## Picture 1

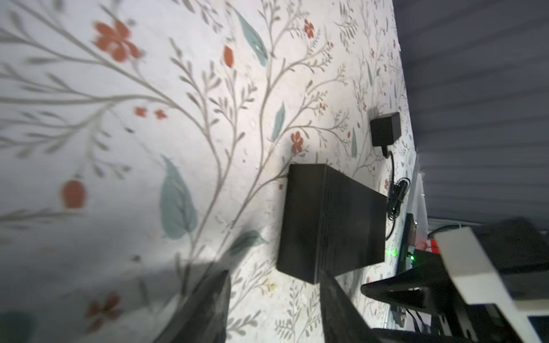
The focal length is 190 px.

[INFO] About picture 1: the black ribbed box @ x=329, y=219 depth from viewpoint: 12.2 cm
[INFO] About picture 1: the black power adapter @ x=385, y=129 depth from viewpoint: 24.8 cm
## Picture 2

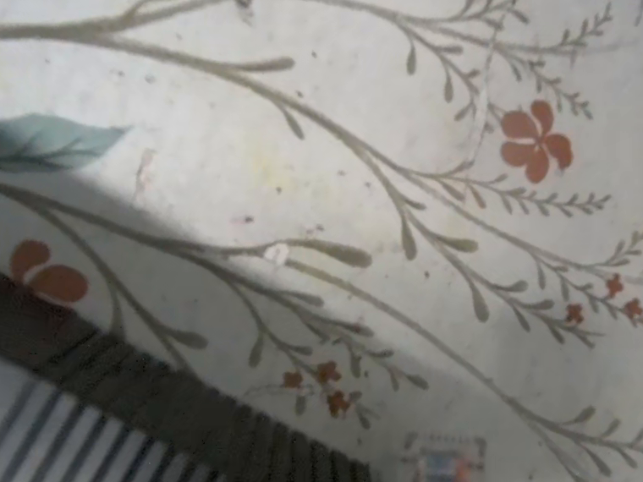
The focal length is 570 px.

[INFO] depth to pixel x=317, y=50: 10.3 cm
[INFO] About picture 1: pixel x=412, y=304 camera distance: 20.2 cm
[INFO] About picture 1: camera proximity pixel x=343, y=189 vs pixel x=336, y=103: Pixel x=343, y=189
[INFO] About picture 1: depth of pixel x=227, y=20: 10.1 cm
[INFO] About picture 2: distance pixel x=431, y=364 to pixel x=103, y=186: 6.2 cm
